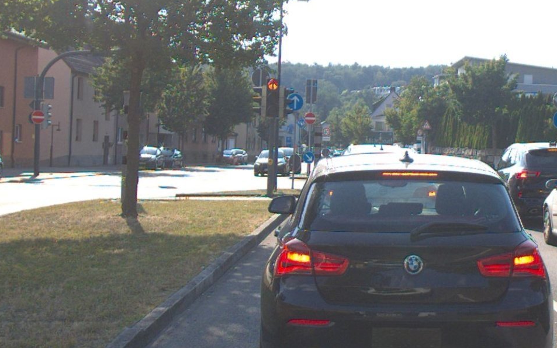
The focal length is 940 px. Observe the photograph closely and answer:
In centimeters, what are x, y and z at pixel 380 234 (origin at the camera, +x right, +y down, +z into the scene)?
(55, 31, 508)

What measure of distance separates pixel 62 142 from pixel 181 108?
16203 millimetres

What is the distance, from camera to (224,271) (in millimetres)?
11161

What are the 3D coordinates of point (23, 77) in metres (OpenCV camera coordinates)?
(-14.51, -5.26, 55.58)

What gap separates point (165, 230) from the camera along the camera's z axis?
15832mm

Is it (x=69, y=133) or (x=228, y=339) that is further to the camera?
(x=69, y=133)

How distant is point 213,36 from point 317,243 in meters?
12.0

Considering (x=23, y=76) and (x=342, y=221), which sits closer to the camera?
(x=342, y=221)

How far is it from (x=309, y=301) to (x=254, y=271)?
22.1 feet

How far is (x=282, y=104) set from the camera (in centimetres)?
2916

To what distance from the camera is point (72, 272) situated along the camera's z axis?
10.7 m

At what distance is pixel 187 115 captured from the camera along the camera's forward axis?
7822 centimetres

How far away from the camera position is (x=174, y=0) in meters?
15.3

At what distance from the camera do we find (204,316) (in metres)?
8.61

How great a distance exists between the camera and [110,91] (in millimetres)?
62584

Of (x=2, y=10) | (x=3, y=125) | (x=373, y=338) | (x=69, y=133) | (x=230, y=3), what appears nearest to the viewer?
(x=373, y=338)

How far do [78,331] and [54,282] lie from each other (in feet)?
9.24

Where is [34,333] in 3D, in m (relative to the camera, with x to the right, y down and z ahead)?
(-1.76, 1.10, 7.10)

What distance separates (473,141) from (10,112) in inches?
1279

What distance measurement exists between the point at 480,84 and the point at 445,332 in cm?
5758

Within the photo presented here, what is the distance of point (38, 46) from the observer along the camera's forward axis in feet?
62.2

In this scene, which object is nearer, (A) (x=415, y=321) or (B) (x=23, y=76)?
(A) (x=415, y=321)

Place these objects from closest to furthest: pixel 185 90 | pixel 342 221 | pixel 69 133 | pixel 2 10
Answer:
pixel 342 221 < pixel 2 10 < pixel 69 133 < pixel 185 90
